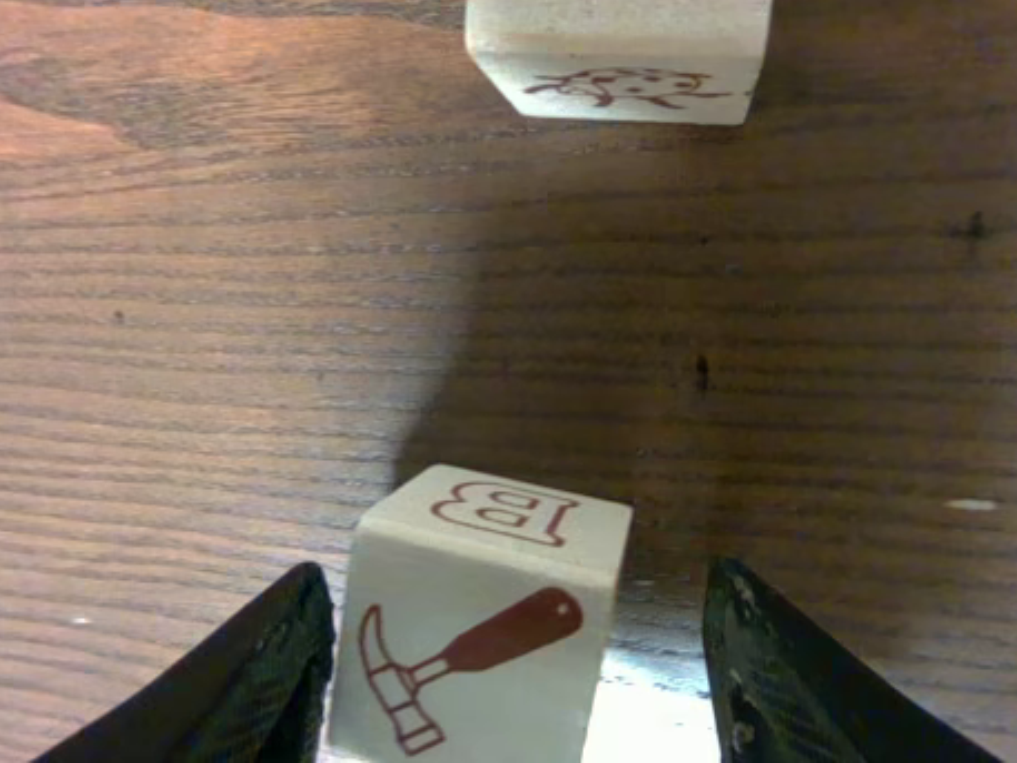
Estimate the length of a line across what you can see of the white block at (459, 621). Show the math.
Real size ≈ 3.0 cm
Endpoints: (345, 602), (604, 647)
Size in pixels = √((604 − 345)² + (647 − 602)²) = 263 px
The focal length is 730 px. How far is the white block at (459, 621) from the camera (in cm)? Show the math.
Distance from the camera = focal length × real size / size in pixels = 730 × 3.0 / 263 = 8.3 cm
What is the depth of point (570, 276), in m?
0.105
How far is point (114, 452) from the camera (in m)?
0.126
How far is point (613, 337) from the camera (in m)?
0.104
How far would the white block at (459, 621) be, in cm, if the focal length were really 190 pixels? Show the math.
Distance from the camera = focal length × real size / size in pixels = 190 × 3.0 / 263 = 2.2 cm
